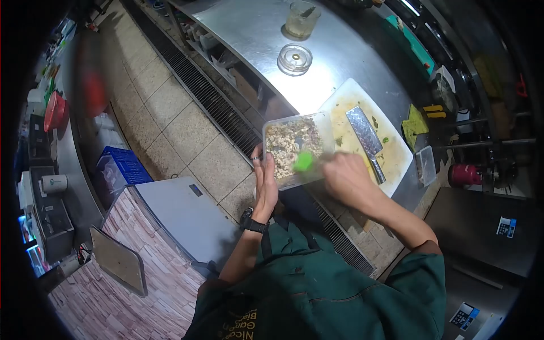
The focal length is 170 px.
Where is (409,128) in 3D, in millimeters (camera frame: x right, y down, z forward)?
(544, -176, 580)

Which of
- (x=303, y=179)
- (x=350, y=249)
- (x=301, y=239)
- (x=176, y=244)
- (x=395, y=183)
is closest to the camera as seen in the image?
(x=303, y=179)

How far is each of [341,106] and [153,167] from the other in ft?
4.71

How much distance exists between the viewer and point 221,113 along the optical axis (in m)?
1.32

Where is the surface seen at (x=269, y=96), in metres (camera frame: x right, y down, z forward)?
(-0.067, -0.391, 0.865)

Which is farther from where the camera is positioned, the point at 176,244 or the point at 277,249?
the point at 176,244

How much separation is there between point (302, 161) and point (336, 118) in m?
0.23

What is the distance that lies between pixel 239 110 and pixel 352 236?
147.2 centimetres

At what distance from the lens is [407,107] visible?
2.013ft

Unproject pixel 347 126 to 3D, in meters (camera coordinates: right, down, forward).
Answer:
(0.223, -0.150, 0.554)

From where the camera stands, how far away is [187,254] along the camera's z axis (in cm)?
52.3

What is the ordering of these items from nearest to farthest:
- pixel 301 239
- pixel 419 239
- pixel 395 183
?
pixel 419 239, pixel 301 239, pixel 395 183

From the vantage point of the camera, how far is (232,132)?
52.57 inches

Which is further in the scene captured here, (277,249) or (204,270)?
(204,270)

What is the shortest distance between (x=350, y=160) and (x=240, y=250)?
0.948ft

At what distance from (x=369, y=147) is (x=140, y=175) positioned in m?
1.38

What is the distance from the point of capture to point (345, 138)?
55.5 centimetres

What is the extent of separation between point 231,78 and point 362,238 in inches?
68.55

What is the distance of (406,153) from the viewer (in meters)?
0.60

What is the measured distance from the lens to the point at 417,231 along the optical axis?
24.2 centimetres

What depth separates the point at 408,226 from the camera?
9.66 inches

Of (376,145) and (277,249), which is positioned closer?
(277,249)

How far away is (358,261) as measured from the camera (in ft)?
4.72
